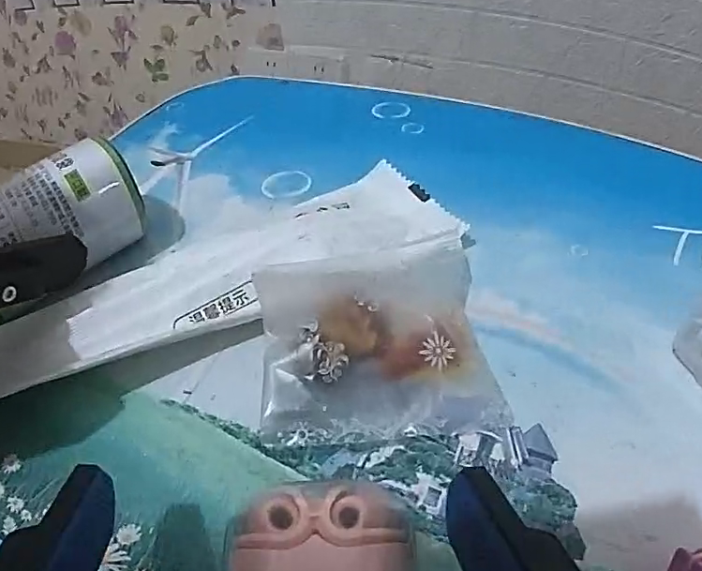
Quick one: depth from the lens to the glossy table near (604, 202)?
0.225 meters.
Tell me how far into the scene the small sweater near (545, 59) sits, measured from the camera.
I'd need a view that shows the small sweater, and this one doesn't.
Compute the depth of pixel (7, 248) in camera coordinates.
0.152 meters.
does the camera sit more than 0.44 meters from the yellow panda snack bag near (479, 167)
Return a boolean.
There isn't a yellow panda snack bag in this view.
